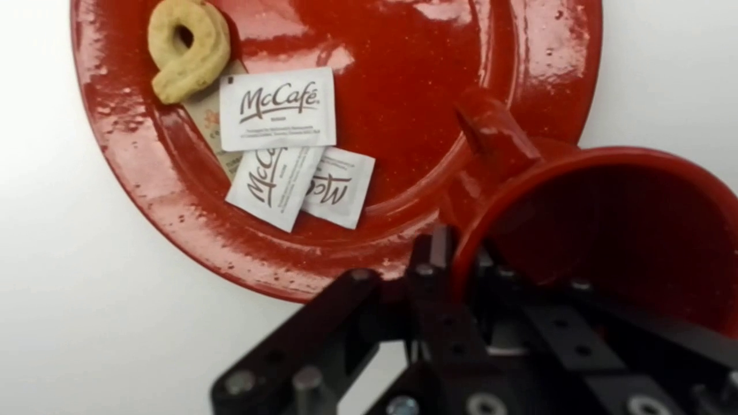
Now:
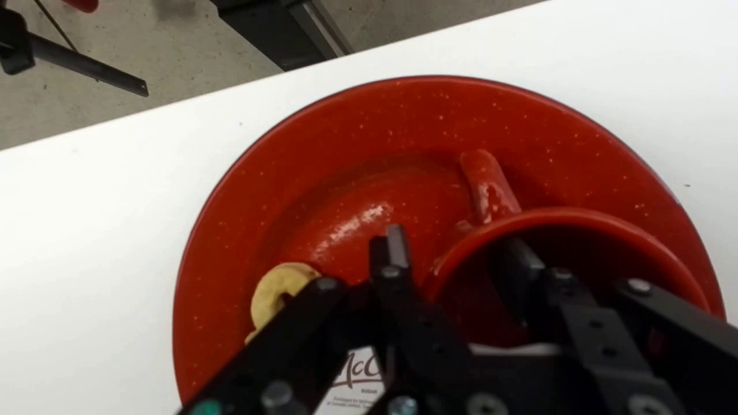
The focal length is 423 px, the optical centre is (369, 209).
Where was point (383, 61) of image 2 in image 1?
out of view
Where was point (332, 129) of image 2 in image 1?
out of view
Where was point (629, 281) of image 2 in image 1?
on the gripper
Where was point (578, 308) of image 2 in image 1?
on the gripper
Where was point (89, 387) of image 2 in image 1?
[52, 113]
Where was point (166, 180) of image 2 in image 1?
out of view
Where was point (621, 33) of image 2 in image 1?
out of view
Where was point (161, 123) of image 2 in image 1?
out of view
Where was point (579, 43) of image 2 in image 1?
out of view
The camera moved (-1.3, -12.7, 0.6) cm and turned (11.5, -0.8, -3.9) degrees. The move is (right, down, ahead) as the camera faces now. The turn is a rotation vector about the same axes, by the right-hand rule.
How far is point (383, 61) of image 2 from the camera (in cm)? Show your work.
Match in image 1: out of view, so can't triangulate
Depth by eye ≈ 22.2 cm
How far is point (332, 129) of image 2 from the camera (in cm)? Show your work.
Match in image 1: out of view, so can't triangulate
Depth by eye ≈ 18.8 cm
